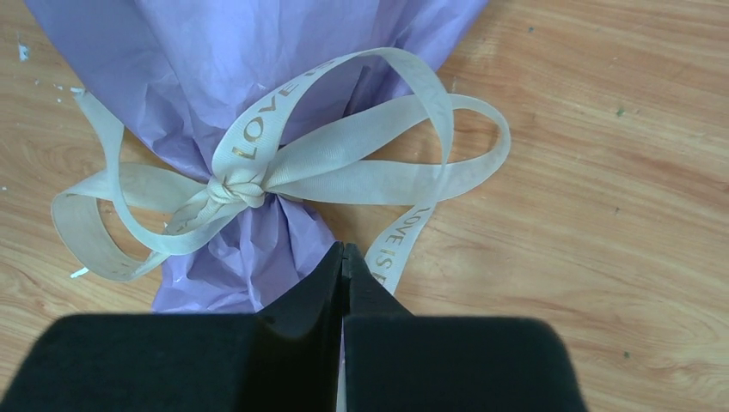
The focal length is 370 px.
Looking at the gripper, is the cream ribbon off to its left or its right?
Left, that's it.

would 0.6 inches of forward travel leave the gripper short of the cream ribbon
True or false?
True.

